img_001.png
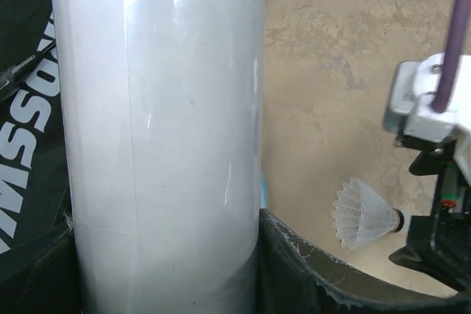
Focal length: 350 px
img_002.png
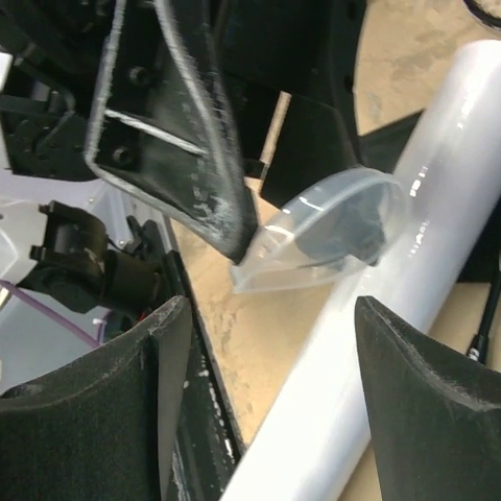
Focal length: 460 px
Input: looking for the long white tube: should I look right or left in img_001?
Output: Left.
